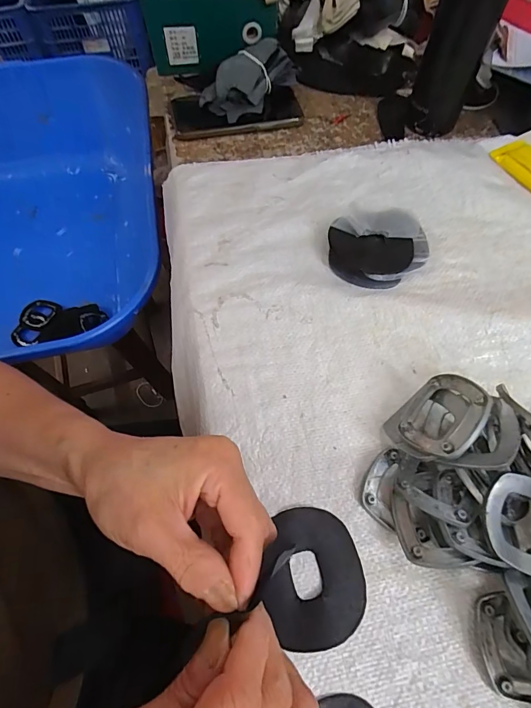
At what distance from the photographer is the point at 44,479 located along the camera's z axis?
0.25 m

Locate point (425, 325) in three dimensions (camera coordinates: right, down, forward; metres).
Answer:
(0.148, -0.027, 0.365)

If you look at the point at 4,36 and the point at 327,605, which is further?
the point at 4,36

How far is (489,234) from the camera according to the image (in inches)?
16.55

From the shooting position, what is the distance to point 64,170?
78.9 centimetres

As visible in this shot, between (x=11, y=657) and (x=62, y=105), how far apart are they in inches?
33.12

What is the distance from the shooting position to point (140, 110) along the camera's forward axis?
2.346 ft

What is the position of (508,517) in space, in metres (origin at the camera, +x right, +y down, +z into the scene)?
(0.164, 0.109, 0.274)

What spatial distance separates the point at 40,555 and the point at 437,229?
19.07 inches

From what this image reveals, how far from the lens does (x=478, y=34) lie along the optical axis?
0.41 m

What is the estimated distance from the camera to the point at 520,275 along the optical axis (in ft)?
1.31

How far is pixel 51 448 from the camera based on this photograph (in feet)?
0.76

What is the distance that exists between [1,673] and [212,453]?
25.6 cm

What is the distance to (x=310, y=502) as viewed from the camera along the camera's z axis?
0.30 metres

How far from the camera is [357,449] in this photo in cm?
31.9

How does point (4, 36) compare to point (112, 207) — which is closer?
point (112, 207)

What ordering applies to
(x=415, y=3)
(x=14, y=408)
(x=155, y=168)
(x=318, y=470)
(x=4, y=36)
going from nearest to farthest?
(x=14, y=408), (x=318, y=470), (x=415, y=3), (x=155, y=168), (x=4, y=36)

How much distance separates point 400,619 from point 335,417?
0.458ft

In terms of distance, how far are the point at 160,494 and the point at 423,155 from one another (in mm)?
473

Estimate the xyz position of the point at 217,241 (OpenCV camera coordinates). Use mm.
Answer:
(-49, -118, 404)

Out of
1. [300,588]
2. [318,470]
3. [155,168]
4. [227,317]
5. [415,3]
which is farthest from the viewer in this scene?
[155,168]

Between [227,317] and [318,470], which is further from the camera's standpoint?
[227,317]

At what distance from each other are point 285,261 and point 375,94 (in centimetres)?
32.3
